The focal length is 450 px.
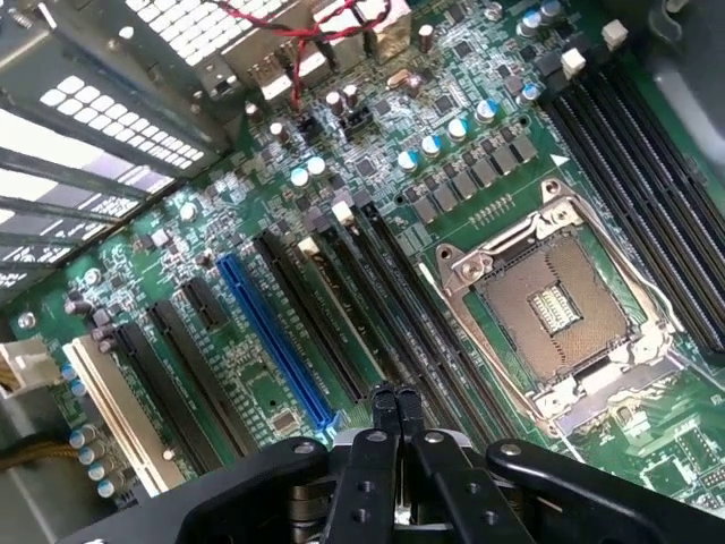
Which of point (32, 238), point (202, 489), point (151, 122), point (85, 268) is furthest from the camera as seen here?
point (85, 268)

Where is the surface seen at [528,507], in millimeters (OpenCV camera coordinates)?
(37, 51, 97)

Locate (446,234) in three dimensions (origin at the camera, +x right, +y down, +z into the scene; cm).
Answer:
(3.9, -2.0, 20.5)

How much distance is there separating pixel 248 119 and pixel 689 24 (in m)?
0.19

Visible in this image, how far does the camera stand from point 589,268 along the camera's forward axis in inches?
7.82

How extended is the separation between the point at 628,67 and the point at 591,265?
9.0 cm

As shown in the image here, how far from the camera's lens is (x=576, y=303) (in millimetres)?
199

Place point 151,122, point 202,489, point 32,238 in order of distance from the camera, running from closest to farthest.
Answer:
point 202,489 → point 151,122 → point 32,238

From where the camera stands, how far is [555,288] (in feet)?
0.66

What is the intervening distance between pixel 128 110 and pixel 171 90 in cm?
3.3

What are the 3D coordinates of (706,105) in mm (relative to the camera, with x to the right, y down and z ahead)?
(146, -72, 186)

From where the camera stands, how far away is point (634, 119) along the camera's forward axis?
0.20 m

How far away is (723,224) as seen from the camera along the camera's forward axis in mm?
191

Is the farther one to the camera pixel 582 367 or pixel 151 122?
pixel 582 367

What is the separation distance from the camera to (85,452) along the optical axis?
0.696 feet

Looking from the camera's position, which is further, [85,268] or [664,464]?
[85,268]

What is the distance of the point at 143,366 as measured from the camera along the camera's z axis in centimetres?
20.7

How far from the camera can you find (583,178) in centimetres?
20.0

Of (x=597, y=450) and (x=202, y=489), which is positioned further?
(x=597, y=450)

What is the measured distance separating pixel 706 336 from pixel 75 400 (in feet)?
0.97

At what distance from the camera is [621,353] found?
0.647ft

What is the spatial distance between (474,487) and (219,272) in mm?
164

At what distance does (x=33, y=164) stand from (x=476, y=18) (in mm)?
190
